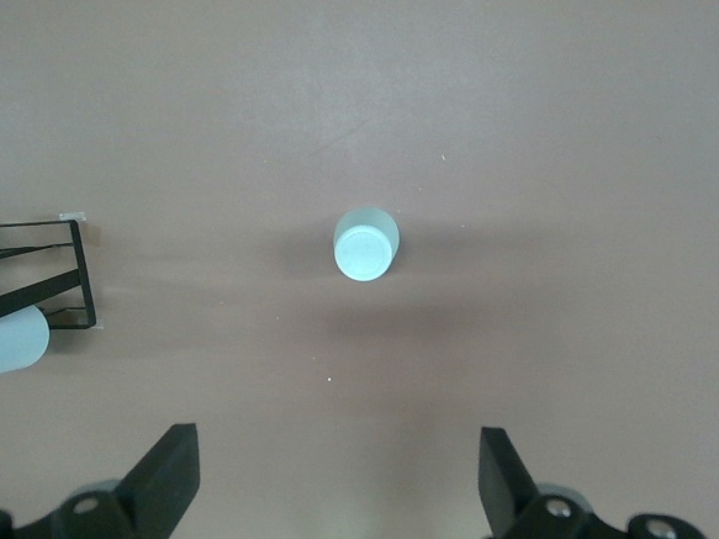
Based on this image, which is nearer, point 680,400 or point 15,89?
point 15,89

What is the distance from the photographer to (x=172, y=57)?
515 mm

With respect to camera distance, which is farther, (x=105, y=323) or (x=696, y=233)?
(x=105, y=323)

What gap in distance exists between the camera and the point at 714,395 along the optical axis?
573 millimetres

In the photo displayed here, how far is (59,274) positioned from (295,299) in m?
0.284

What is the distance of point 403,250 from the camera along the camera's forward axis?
0.552 metres

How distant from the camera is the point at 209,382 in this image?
0.605 metres

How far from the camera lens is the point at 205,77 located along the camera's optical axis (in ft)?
1.700

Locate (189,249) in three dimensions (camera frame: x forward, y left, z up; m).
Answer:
(0.566, 0.199, 0.023)

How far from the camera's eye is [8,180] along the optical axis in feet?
1.827

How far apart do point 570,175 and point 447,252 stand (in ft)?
0.527

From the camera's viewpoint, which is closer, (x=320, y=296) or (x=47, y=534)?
(x=47, y=534)

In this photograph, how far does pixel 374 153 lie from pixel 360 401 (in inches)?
11.94

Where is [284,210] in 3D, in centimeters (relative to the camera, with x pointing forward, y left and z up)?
(54.9, 8.6, 6.8)

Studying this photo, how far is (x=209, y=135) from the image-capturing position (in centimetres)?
53.3

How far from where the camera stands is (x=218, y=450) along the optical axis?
2.060 ft

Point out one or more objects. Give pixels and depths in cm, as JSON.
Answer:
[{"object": "mint cup", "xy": [365, 244], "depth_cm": 46.5}]

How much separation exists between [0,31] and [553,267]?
2.166 feet
